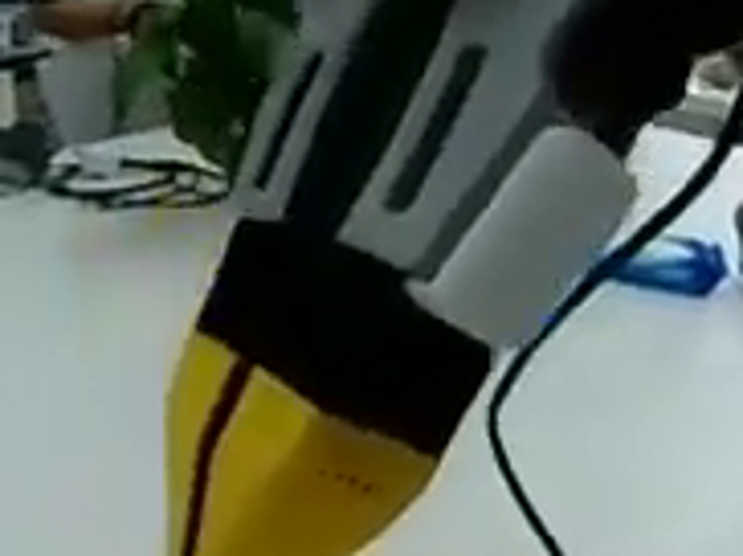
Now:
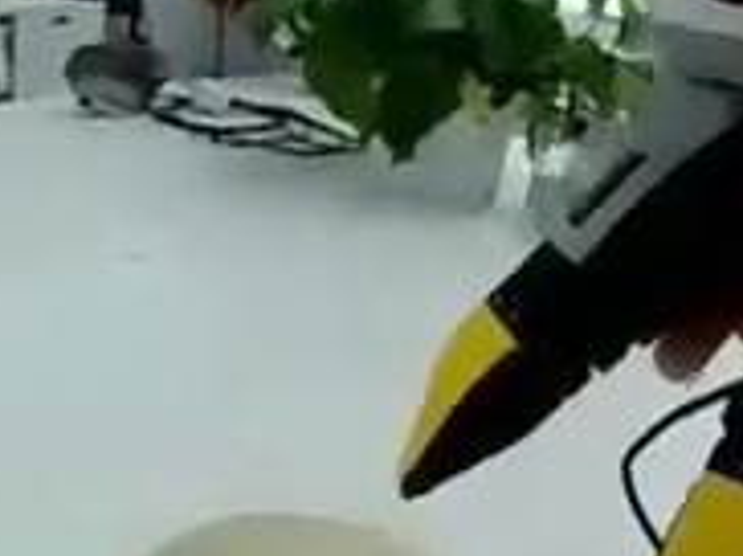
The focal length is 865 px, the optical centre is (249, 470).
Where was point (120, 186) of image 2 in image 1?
[15, 265]
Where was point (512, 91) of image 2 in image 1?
hidden
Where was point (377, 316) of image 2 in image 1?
hidden
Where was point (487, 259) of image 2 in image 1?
hidden
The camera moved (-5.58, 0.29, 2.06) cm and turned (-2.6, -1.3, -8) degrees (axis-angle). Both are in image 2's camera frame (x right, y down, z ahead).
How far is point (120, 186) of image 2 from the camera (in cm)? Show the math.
Same point in image 1: (15, 265)
Lens distortion: too large to triangulate
Depth by eye ≈ 77.8 cm
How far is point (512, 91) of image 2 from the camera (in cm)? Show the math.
Same point in image 1: hidden, so can't triangulate
Depth by eye ≈ 74.3 cm
